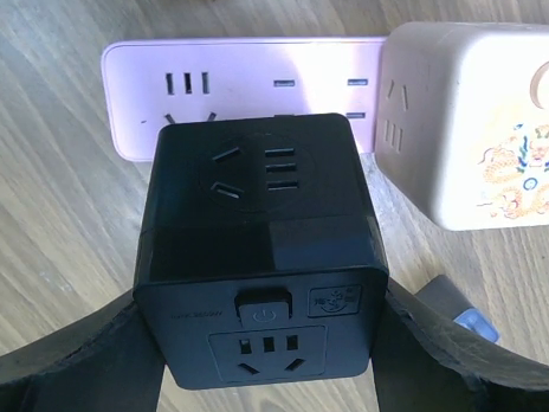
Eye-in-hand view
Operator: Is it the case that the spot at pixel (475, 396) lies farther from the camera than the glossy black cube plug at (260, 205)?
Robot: no
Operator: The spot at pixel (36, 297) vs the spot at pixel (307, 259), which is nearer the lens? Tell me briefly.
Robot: Closer: the spot at pixel (307, 259)
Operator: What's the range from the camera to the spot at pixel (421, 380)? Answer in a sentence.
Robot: I'd estimate 8.4 cm.
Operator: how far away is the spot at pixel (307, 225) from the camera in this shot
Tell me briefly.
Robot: Approximately 11.2 cm.
